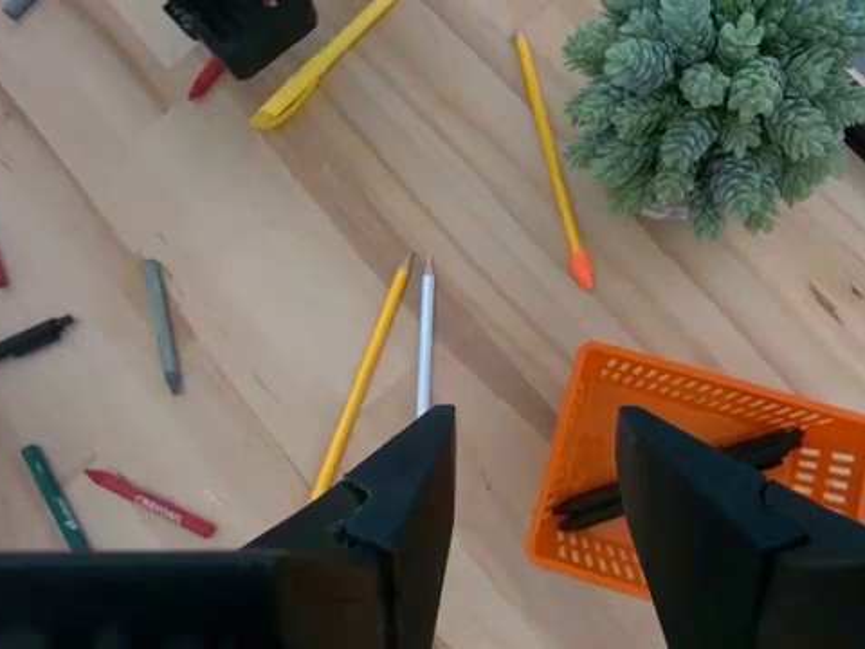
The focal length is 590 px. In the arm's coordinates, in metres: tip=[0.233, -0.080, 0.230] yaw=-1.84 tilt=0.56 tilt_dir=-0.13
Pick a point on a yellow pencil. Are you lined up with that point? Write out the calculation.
Yellow pencil: at (381, 330)
Going straight down, the gripper lands at: (539, 439)
Error right in the image ≈ -0.094 m
Error up in the image ≈ 0.064 m
Image right, in the arm's axes = (cos(yaw), sin(yaw)) = (cos(-1.84), sin(-1.84)) = (-0.266, -0.964)
Image up, in the arm's axes = (-sin(yaw), cos(yaw)) = (0.964, -0.266)
Move = error right × image right + error up × image up = -0.094 × (-0.266, -0.964) + 0.064 × (0.964, -0.266) = (0.087, 0.074) m
Goal = tip + move = (0.233, -0.080) + (0.087, 0.074) = (0.320, -0.006) m
Length of the move = √(0.087² + 0.074²) = 0.114 m
Lined up (within 0.02 m)? 0.114 ≥ 0.02, so no
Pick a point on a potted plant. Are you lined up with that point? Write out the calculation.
Potted plant: at (718, 105)
Going straight down, the gripper lands at: (539, 439)
Error right in the image ≈ 0.078 m
Error up in the image ≈ 0.141 m
Image right, in the arm's axes = (cos(yaw), sin(yaw)) = (cos(-1.84), sin(-1.84)) = (-0.266, -0.964)
Image up, in the arm's axes = (-sin(yaw), cos(yaw)) = (0.964, -0.266)
Move = error right × image right + error up × image up = 0.078 × (-0.266, -0.964) + 0.141 × (0.964, -0.266) = (0.115, -0.113) m
Goal = tip + move = (0.233, -0.080) + (0.115, -0.113) = (0.348, -0.193) m
Length of the move = √(0.115² + (-0.113)²) = 0.161 m
Lined up (within 0.02 m)? 0.161 ≥ 0.02, so no
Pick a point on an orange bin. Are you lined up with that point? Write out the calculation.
Orange bin: at (714, 404)
Going straight down, the gripper lands at: (539, 439)
Error right in the image ≈ 0.098 m
Error up in the image ≈ 0.020 m
Image right, in the arm's axes = (cos(yaw), sin(yaw)) = (cos(-1.84), sin(-1.84)) = (-0.266, -0.964)
Image up, in the arm's axes = (-sin(yaw), cos(yaw)) = (0.964, -0.266)
Move = error right × image right + error up × image up = 0.098 × (-0.266, -0.964) + 0.020 × (0.964, -0.266) = (-0.007, -0.100) m
Goal = tip + move = (0.233, -0.080) + (-0.007, -0.100) = (0.226, -0.180) m
Length of the move = √((-0.007)² + (-0.100)²) = 0.100 m
Lined up (within 0.02 m)? 0.100 ≥ 0.02, so no
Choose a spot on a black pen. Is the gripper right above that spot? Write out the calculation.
Black pen: at (33, 339)
Going straight down, the gripper lands at: (539, 439)
Error right in the image ≈ -0.316 m
Error up in the image ≈ 0.058 m
Image right, in the arm's axes = (cos(yaw), sin(yaw)) = (cos(-1.84), sin(-1.84)) = (-0.266, -0.964)
Image up, in the arm's axes = (-sin(yaw), cos(yaw)) = (0.964, -0.266)
Move = error right × image right + error up × image up = -0.316 × (-0.266, -0.964) + 0.058 × (0.964, -0.266) = (0.140, 0.289) m
Goal = tip + move = (0.233, -0.080) + (0.140, 0.289) = (0.373, 0.209) m
Length of the move = √(0.140² + 0.289²) = 0.321 m
Lined up (within 0.02 m)? 0.321 ≥ 0.02, so no
